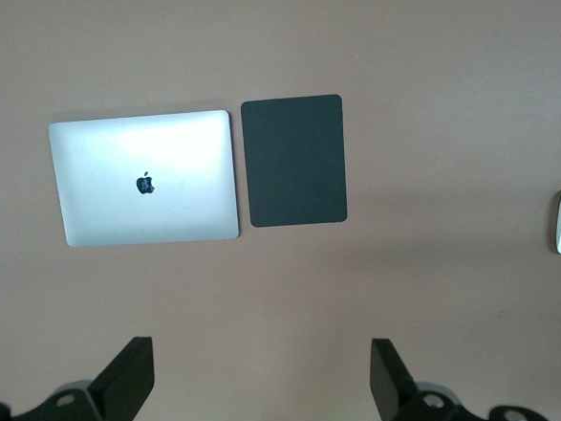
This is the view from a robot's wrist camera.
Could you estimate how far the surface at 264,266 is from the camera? The surface at 264,266 lies at roughly 64.4 centimetres from the camera.
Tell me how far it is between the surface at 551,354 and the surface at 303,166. A string stretched from the surface at 551,354 to the surface at 303,166 would measure 56.1 centimetres.
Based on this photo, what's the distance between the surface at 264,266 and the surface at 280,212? The distance from the surface at 264,266 to the surface at 280,212 is 9.9 centimetres.
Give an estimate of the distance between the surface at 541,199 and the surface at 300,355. The 3D distance between the surface at 541,199 and the surface at 300,355 comes to 49.3 centimetres.
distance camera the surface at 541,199 In camera coordinates, the surface at 541,199 has a depth of 61.1 centimetres.
